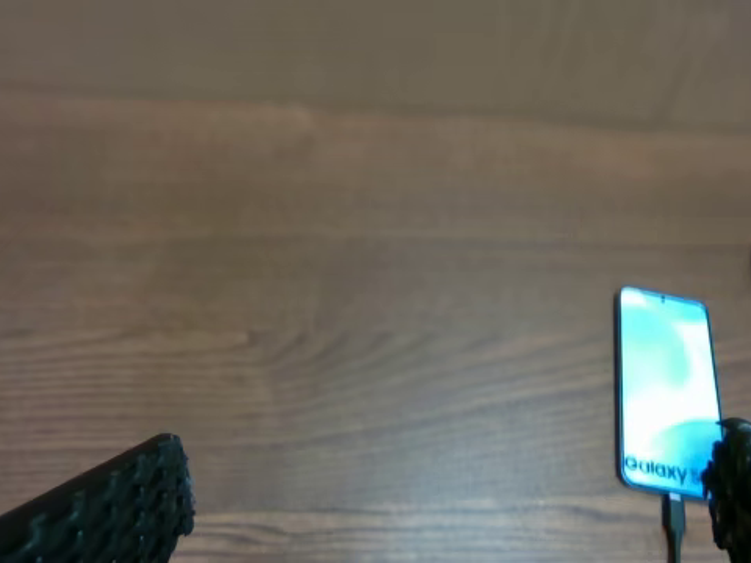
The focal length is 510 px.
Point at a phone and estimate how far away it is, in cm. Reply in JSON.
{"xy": [668, 383], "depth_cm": 37.3}
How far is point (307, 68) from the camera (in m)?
0.468
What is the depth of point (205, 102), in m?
0.488
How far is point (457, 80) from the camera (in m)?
0.490
